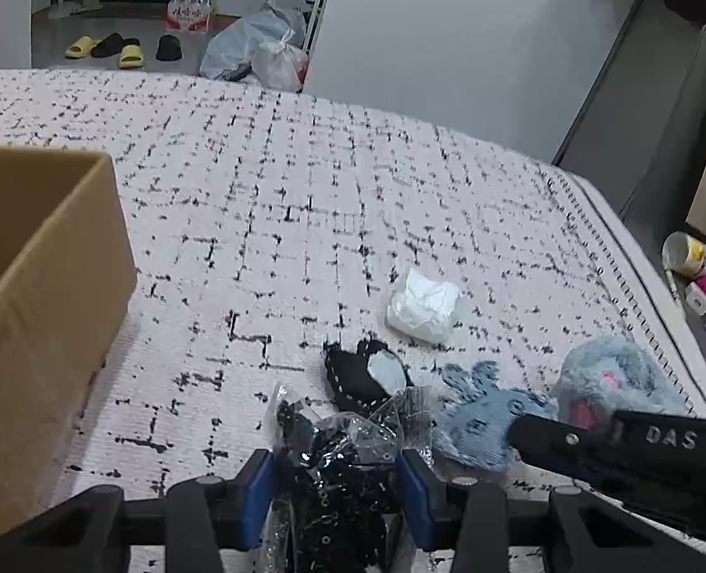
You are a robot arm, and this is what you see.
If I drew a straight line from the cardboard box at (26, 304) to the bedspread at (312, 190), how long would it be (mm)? 289 mm
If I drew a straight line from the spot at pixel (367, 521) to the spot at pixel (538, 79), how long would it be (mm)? 1606 mm
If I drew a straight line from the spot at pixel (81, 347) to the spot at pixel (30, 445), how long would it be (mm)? 48 mm
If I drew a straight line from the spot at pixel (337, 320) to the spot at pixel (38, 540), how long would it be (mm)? 235 mm
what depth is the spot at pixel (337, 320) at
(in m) 0.292 m
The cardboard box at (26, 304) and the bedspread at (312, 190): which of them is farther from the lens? The bedspread
